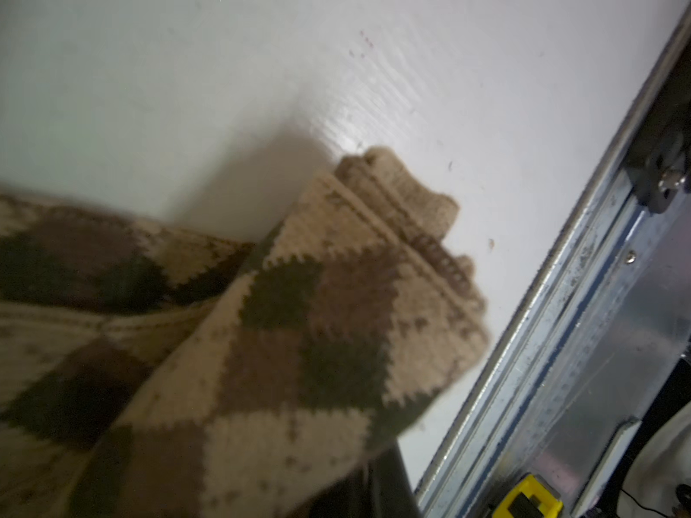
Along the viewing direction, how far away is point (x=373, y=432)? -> About 2.0 in
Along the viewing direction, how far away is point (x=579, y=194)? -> About 5.5 in
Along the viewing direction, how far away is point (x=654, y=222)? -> About 7.3 in
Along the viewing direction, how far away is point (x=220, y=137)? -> About 2.6 in
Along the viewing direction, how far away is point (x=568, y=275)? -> About 6.3 in
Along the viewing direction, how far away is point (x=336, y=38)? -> About 2.7 in
